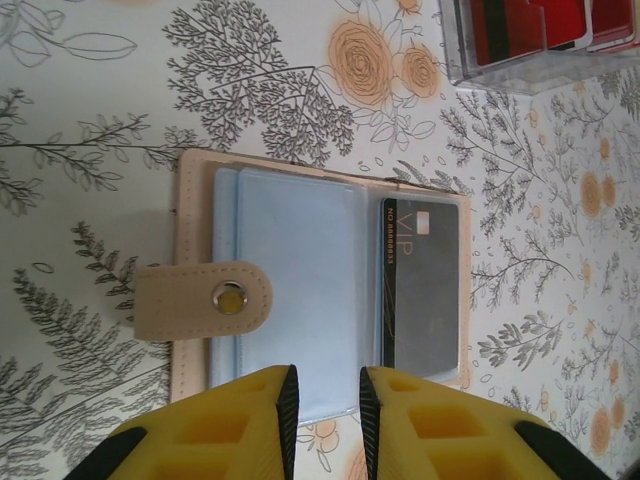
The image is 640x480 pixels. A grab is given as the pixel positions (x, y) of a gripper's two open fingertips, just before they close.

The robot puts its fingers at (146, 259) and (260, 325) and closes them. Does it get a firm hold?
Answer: No

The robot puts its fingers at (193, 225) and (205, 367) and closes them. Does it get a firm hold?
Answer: Yes

